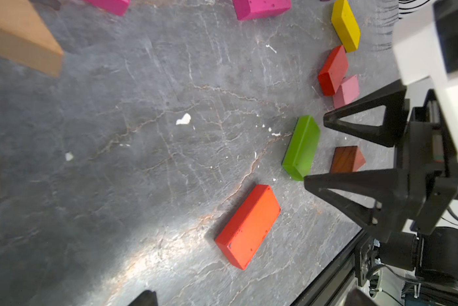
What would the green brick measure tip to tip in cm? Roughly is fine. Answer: 6cm.
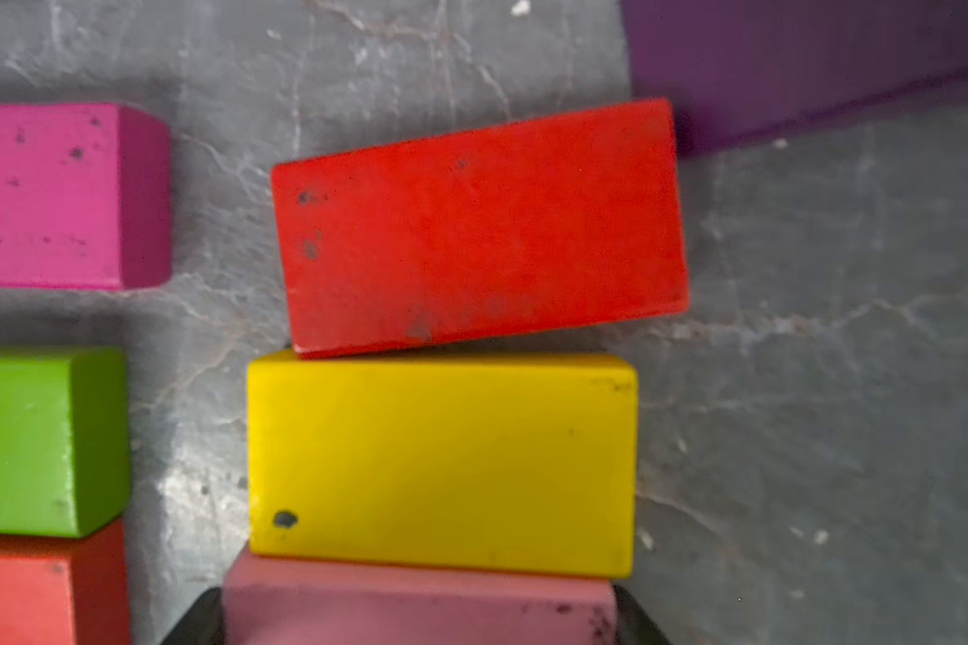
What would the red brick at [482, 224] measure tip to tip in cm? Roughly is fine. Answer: 6cm.
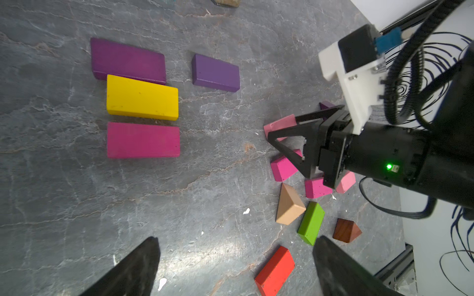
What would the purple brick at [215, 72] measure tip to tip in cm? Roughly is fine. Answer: 6cm.
